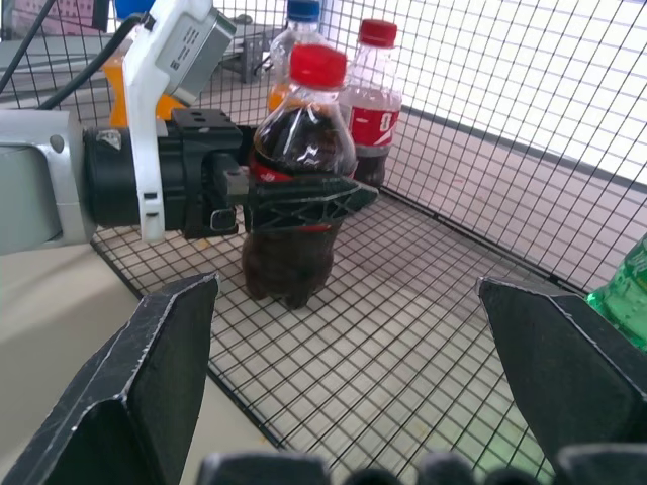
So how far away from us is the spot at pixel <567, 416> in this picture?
0.071 meters

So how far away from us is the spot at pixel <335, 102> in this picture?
0.215 meters

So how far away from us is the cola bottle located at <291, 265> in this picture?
0.248 meters

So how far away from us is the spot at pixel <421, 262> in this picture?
0.331 meters

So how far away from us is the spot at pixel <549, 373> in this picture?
0.075 meters

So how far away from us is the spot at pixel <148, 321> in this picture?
0.070 meters

